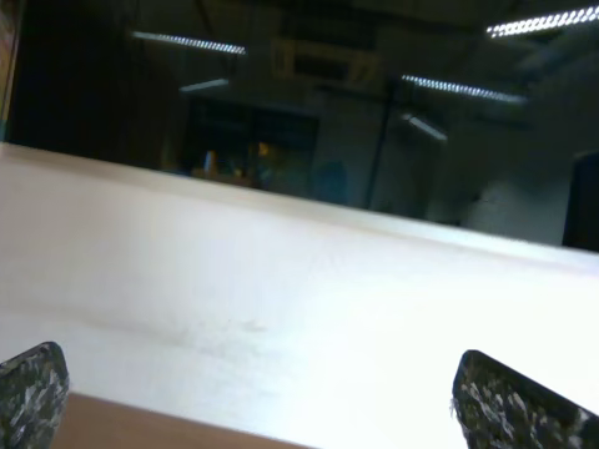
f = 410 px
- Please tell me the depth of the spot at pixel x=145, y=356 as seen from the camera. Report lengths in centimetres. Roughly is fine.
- Around 65 centimetres.
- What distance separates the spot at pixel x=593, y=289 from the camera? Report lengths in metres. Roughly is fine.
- Around 0.65 metres.
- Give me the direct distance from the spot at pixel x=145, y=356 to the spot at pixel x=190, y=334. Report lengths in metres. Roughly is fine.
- Around 0.08 metres.
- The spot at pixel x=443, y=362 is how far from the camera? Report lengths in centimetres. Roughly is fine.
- Around 65 centimetres.
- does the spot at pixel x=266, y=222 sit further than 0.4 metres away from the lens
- Yes.
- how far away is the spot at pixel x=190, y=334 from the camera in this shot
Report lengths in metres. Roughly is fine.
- Around 0.65 metres.
